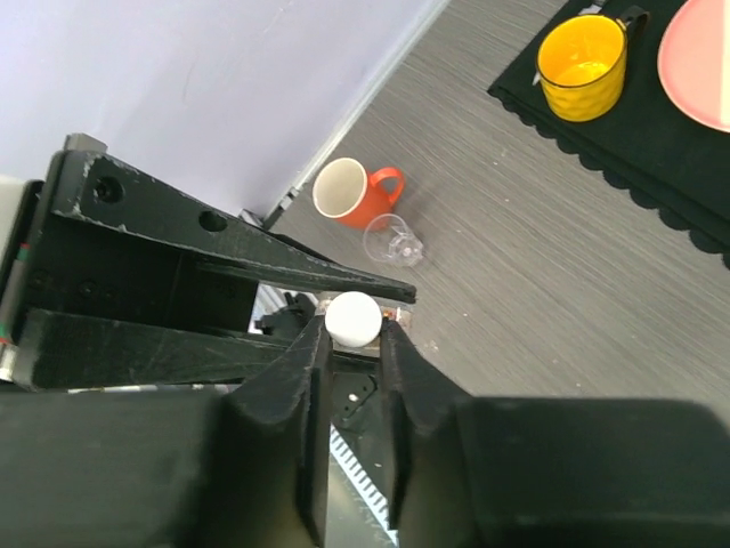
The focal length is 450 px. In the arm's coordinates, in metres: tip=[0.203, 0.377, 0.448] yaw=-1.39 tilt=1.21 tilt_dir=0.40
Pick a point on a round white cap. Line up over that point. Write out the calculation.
Round white cap: pixel (353, 319)
Going straight down, the gripper lands at: (546, 380)
Error right in the picture ≈ 0.010 m (as if seen from straight overhead; perspective puts the point's pixel left of the landing spot)
Error up in the picture ≈ -0.001 m
Picture right, in the arm's axes = (cos(yaw), sin(yaw)) = (cos(-1.39), sin(-1.39)) = (0.180, -0.984)
Picture up, in the arm's axes = (-sin(yaw), cos(yaw)) = (0.984, 0.180)
Move = error right × picture right + error up × picture up = 0.010 × (0.180, -0.984) + (-0.001) × (0.984, 0.180) = (0.001, -0.010) m
Target = tip + move = (0.203, 0.377) + (0.001, -0.010) = (0.204, 0.367) m
Distance to move = √(0.001² + (-0.010)²) = 0.010 m
Lined up already (within 0.02 m)? 0.010 < 0.02, so yes
